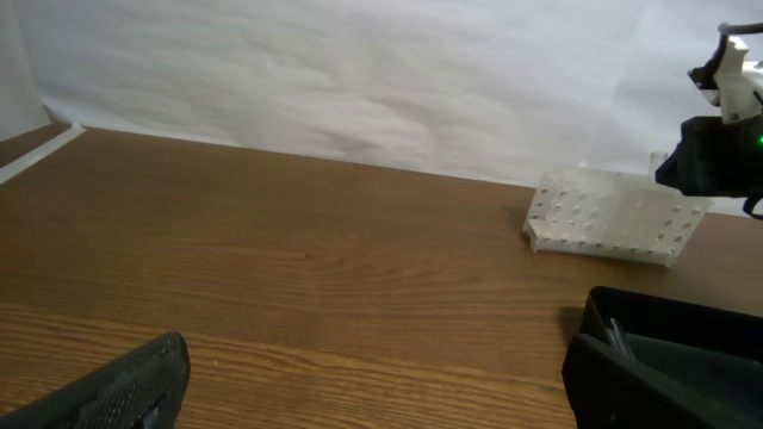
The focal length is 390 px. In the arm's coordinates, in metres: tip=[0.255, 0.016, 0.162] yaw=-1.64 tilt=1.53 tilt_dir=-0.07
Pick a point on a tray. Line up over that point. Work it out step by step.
Tray: pixel (678, 312)
Where the gripper would land: below the image
Offset right in the image: about 0.281 m
Offset up in the image: about 0.210 m
Image right, in the arm's axes = (cos(yaw), sin(yaw)) = (cos(-1.64), sin(-1.64)) = (-0.069, -0.998)
Image up, in the arm's axes = (-sin(yaw), cos(yaw)) = (0.998, -0.069)
Move = offset right * image right + offset up * image up = 0.281 * (-0.069, -0.998) + 0.210 * (0.998, -0.069) = (0.190, -0.295) m
Goal = tip + move = (0.255, 0.016) + (0.190, -0.295) = (0.445, -0.279) m
Distance to move = sqrt(0.190^2 + (-0.295)^2) = 0.351 m
Lined up before the move (within 0.02 m)? 0.351 >= 0.02, so no
